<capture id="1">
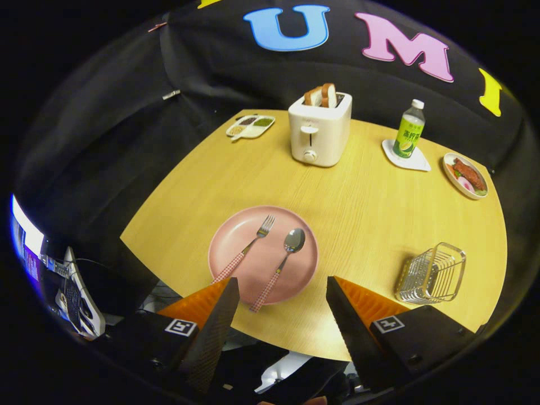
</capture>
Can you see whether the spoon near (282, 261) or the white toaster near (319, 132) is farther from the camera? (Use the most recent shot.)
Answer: the white toaster
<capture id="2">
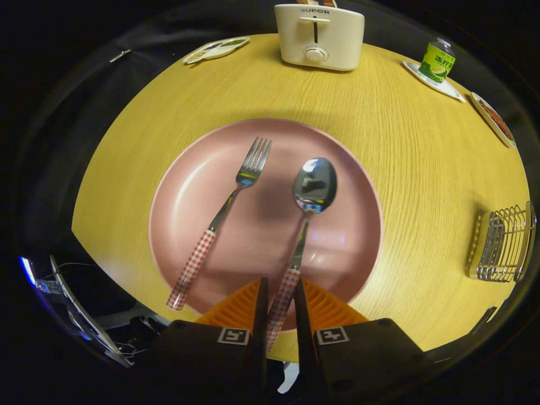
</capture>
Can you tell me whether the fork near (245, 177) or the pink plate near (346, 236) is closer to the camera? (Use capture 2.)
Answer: the pink plate
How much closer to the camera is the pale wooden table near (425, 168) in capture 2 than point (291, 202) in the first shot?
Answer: 248 millimetres
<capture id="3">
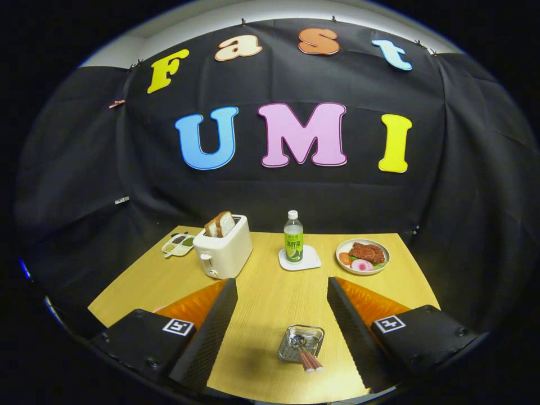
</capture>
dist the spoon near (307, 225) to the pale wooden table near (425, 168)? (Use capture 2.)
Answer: 158 millimetres
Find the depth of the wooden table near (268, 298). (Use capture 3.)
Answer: 457 millimetres
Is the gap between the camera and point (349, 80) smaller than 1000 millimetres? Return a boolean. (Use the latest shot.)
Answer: true
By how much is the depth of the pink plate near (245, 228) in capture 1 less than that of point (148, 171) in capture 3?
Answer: 595 millimetres
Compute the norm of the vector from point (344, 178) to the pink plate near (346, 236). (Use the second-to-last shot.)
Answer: 59 millimetres
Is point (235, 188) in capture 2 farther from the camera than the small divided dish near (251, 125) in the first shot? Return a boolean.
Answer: false
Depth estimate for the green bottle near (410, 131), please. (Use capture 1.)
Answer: 330 millimetres
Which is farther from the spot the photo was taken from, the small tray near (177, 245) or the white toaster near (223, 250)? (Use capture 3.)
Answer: the small tray
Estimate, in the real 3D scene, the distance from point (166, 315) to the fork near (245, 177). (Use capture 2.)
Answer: 221 millimetres
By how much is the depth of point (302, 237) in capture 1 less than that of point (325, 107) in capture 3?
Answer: 307 millimetres
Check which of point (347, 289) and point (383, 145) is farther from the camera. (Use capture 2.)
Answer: point (383, 145)
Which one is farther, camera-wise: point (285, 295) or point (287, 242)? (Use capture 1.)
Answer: point (287, 242)
